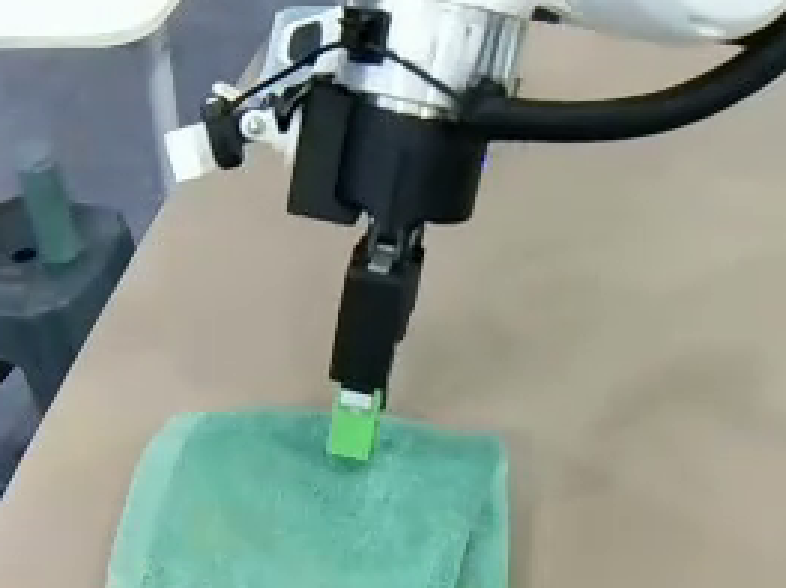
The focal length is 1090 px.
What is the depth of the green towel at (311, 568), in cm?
53.5
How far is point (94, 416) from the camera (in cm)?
60.3
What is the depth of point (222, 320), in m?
0.67
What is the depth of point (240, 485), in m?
0.53
